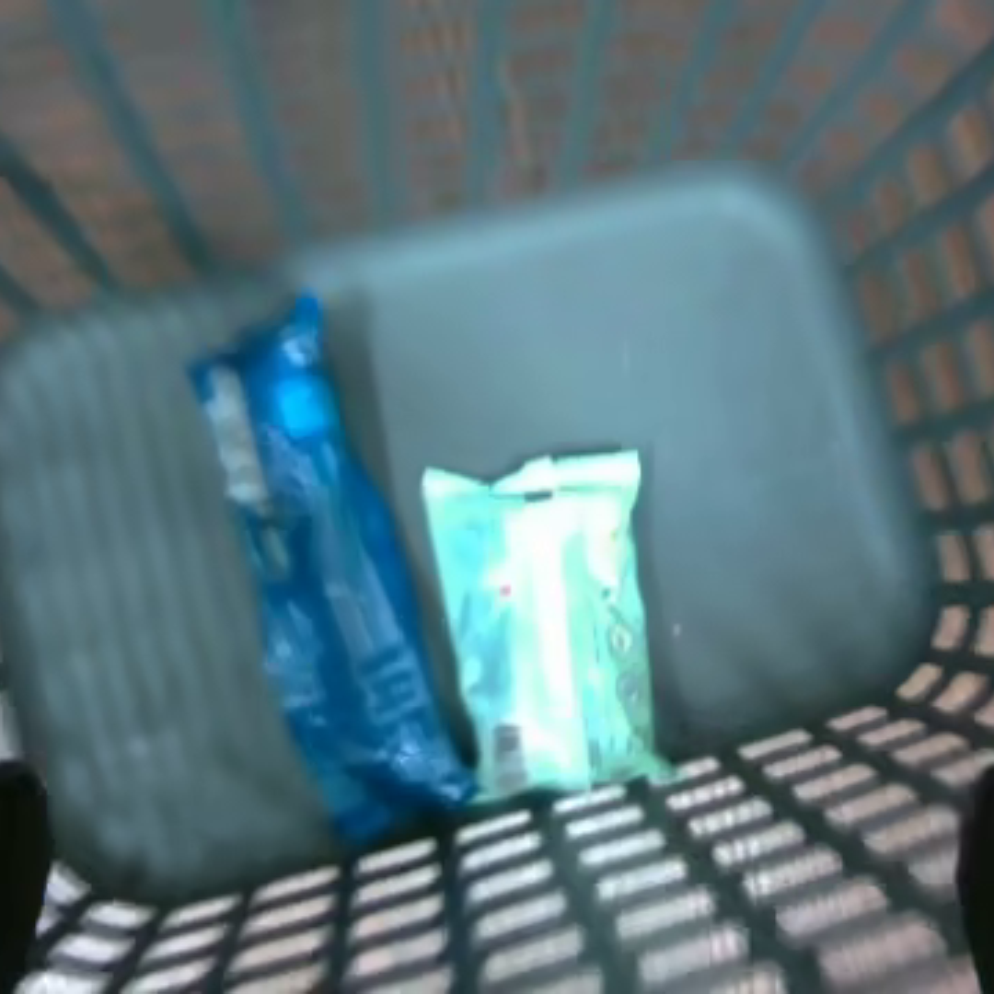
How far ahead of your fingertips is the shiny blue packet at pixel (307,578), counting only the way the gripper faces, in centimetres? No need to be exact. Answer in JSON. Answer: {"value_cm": 21}
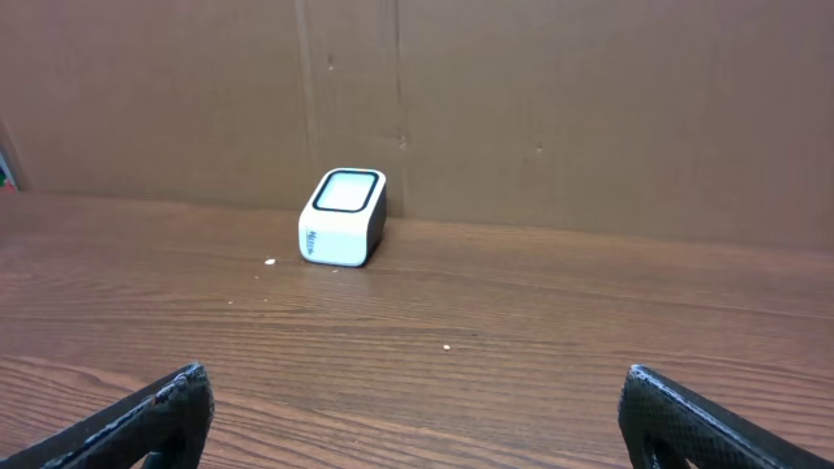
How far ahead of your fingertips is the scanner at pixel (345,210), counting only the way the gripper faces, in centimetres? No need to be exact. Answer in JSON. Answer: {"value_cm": 41}
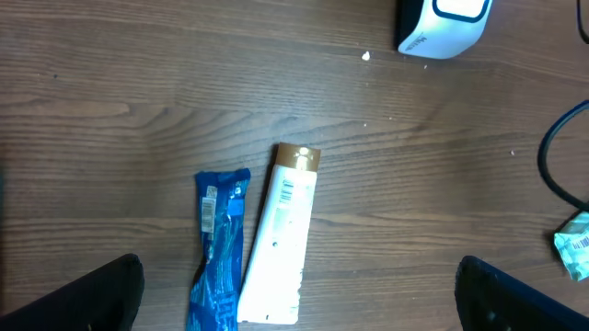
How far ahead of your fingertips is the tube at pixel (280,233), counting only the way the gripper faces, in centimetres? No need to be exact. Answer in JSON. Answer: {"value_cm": 19}
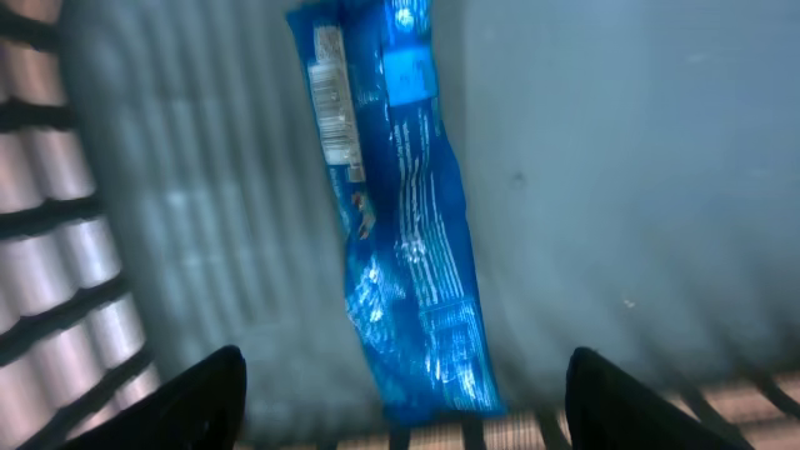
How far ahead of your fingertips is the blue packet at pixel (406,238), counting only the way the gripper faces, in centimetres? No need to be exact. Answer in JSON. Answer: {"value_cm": 8}
